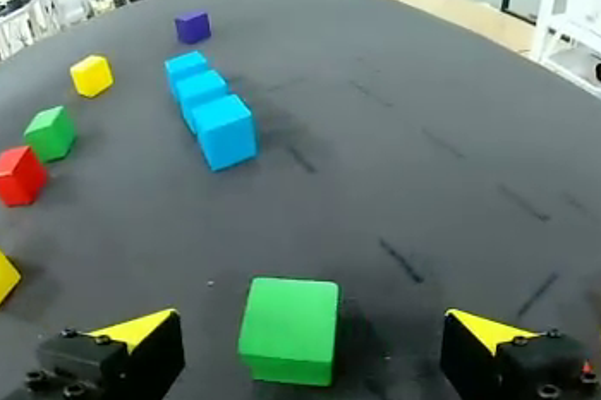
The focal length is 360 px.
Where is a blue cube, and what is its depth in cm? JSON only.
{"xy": [224, 122], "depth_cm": 19.4}
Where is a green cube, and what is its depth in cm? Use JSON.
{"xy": [289, 321], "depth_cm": 11.1}
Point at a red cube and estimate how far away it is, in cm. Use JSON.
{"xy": [18, 175], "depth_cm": 17.7}
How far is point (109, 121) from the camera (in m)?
0.259
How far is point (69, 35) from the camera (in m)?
0.478
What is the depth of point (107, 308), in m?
0.142
